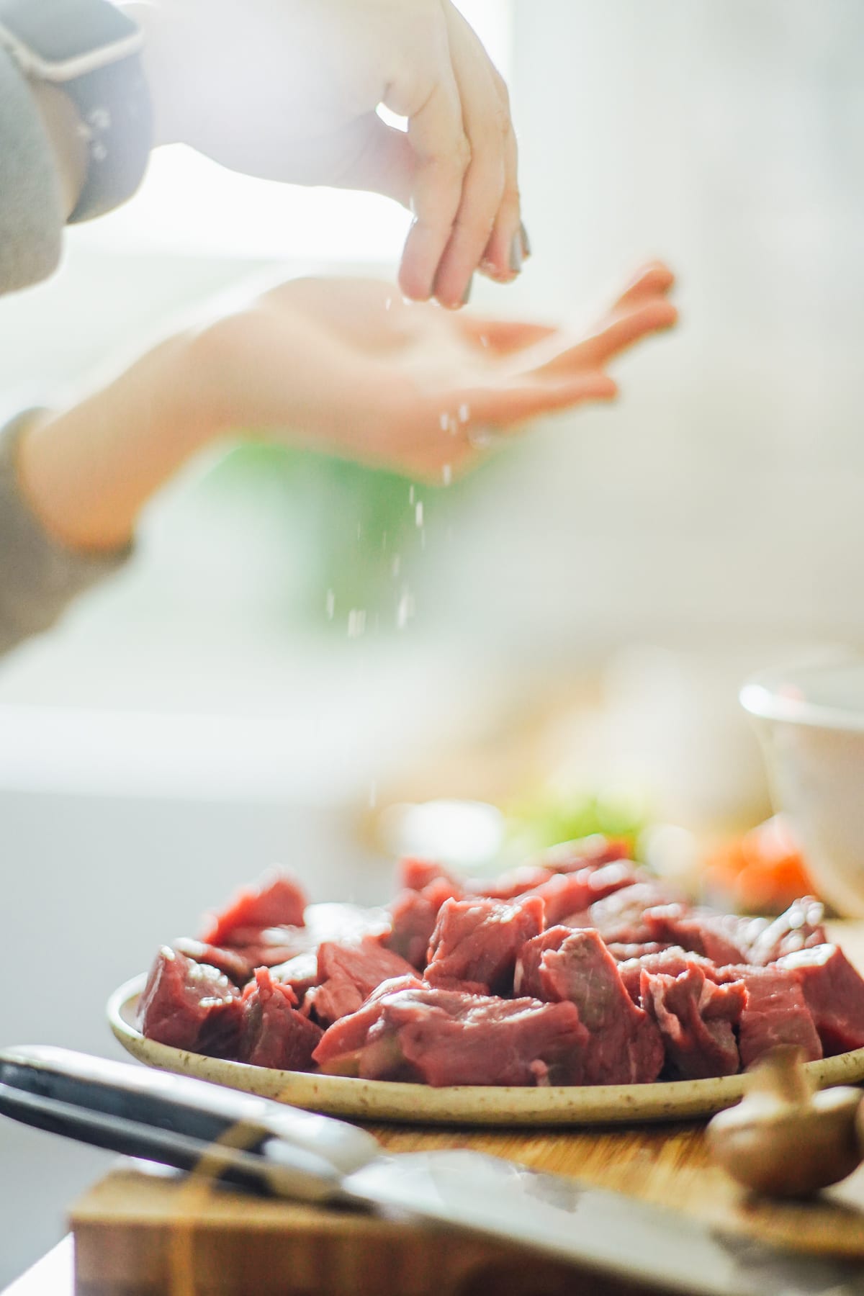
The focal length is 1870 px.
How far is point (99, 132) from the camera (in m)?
0.591
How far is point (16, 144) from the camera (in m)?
0.556
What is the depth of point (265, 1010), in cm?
48.0
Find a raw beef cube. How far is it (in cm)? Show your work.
Position in the image: (457, 1040)
Opposite edges: (325, 1037), (587, 1042)
Apparent size = √((587 − 325)² + (1042 − 1037)²) = 262 px
True size ≈ 6.5 cm
Distance from the camera = focal length × true size ÷ apparent size = 1870 × 6.5 ÷ 262 = 46.4 cm
